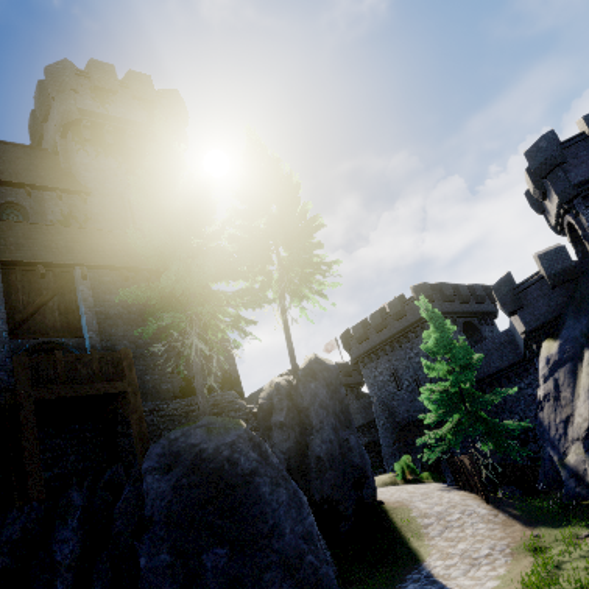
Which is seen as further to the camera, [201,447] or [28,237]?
[28,237]

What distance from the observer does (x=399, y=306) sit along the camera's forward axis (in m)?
44.7

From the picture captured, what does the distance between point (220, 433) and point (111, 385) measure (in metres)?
3.67

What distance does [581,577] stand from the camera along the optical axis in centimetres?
1074

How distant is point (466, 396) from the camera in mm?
27439

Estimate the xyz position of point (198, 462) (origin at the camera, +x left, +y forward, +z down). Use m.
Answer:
(2.70, 13.52, 4.72)

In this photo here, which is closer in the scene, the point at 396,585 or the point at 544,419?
the point at 396,585

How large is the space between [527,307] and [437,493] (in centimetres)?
1178

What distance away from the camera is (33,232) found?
20386 millimetres

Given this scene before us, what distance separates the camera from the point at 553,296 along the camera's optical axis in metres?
26.5

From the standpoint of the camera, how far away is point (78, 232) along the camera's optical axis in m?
21.8

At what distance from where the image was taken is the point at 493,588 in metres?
11.8

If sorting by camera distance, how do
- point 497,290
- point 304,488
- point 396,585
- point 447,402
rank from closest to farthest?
point 396,585
point 304,488
point 447,402
point 497,290

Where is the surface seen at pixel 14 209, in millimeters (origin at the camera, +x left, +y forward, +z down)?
(12808, 22853, -3794)

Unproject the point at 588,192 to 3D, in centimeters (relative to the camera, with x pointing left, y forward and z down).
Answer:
(-1524, 2704, -518)

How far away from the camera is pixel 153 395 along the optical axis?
1880 cm

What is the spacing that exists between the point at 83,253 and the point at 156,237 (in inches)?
195

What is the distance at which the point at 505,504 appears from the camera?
773 inches

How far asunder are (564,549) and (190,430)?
10.5 m

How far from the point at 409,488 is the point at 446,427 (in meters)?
4.00

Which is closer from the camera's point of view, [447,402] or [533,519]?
[533,519]

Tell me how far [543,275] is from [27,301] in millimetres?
24429

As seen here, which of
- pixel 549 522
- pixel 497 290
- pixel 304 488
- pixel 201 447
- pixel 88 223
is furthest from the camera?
pixel 497 290
